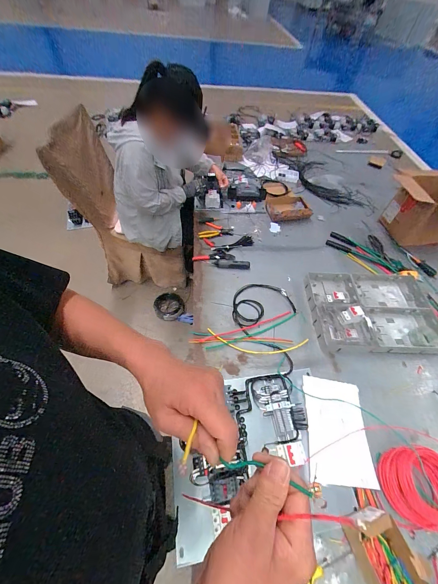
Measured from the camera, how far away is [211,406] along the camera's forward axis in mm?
244

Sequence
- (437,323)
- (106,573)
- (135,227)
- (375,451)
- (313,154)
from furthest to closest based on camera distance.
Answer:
(313,154)
(135,227)
(437,323)
(375,451)
(106,573)

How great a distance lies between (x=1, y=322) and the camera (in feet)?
1.038

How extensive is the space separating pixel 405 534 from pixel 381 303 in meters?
0.760

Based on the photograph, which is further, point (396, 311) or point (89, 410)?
point (396, 311)

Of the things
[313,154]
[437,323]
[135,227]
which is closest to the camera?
[437,323]

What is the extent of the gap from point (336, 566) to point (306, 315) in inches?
27.94

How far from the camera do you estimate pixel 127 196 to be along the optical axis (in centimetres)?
113.0

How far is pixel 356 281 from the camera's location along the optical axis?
1.135 metres

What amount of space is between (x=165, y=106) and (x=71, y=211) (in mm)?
1325

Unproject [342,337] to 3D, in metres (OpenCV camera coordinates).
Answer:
(0.453, 0.167, 0.910)

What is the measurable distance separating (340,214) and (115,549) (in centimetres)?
153.0

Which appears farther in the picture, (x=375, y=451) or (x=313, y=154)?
(x=313, y=154)

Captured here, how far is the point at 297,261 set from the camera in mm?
1178

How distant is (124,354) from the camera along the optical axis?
0.319m

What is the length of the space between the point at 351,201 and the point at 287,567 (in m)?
1.663

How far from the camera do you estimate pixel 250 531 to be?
0.669 feet

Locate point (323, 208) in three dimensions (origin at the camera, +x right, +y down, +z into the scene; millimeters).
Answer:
(586, -469, 1385)

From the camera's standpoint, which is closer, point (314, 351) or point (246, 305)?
point (314, 351)

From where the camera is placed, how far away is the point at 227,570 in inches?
7.81

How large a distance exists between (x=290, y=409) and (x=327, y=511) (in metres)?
0.257

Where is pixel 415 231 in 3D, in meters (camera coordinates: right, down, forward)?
(0.994, -0.305, 1.250)

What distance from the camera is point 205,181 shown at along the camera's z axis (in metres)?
1.288
